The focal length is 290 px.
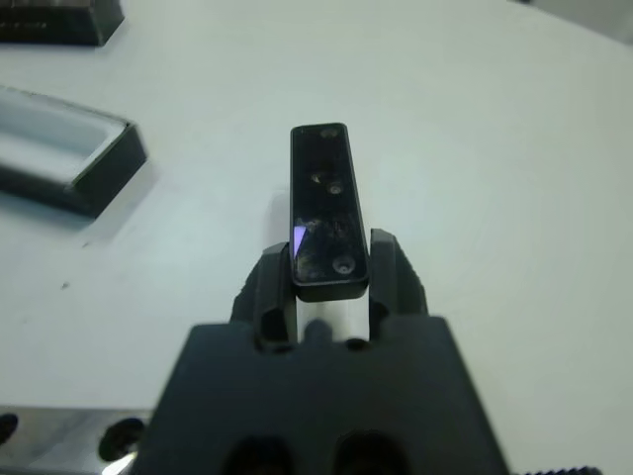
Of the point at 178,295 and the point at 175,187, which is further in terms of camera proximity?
the point at 175,187

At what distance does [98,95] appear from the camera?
0.600 feet

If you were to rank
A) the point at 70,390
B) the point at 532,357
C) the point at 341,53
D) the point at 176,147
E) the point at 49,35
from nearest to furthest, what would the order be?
the point at 70,390, the point at 532,357, the point at 176,147, the point at 49,35, the point at 341,53

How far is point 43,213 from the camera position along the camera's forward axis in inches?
5.30

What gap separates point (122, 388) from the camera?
0.104 m

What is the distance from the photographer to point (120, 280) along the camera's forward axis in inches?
4.90

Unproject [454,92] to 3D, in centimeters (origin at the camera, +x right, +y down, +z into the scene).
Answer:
(11.6, -14.6, 26.4)

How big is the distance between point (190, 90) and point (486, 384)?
246 millimetres

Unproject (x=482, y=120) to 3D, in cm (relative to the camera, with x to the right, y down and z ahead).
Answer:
(13.1, -11.3, 24.7)

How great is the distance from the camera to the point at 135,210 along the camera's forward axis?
144 mm

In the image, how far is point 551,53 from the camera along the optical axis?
0.364 m

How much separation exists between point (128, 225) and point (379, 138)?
164 mm

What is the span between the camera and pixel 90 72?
7.63 inches

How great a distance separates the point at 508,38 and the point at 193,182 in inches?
17.12

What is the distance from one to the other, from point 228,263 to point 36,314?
0.246ft

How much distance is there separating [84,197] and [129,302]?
52 millimetres

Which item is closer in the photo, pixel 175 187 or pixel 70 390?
pixel 70 390

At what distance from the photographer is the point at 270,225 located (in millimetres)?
152

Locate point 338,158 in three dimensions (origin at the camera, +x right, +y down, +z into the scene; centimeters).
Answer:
(0.5, -4.0, 12.3)

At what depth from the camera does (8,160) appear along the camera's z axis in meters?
0.121

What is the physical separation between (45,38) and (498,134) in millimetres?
352

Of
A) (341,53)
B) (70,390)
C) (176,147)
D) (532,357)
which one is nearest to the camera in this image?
(70,390)
